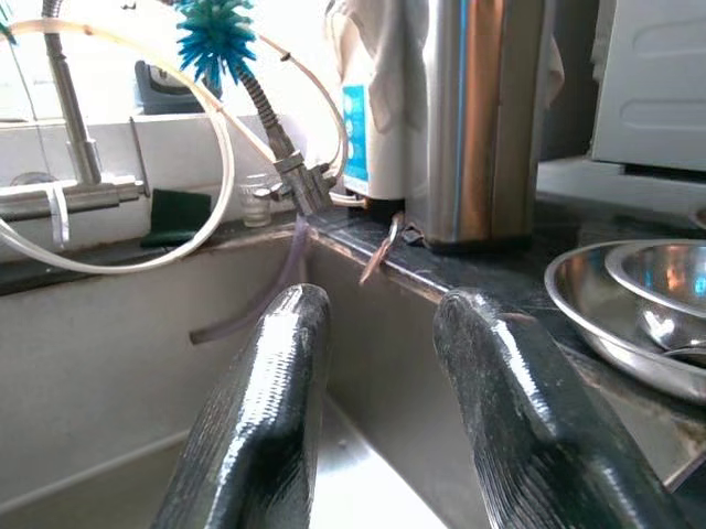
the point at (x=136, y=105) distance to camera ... 514 mm.
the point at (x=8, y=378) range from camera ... 417 mm.
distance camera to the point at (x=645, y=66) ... 561 mm.
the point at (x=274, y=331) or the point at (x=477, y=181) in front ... The point at (x=274, y=331).
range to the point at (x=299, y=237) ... 527 mm.
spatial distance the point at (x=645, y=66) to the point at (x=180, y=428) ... 727 mm.
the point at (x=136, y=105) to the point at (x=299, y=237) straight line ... 243 mm.
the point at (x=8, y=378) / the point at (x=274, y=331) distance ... 477 mm.
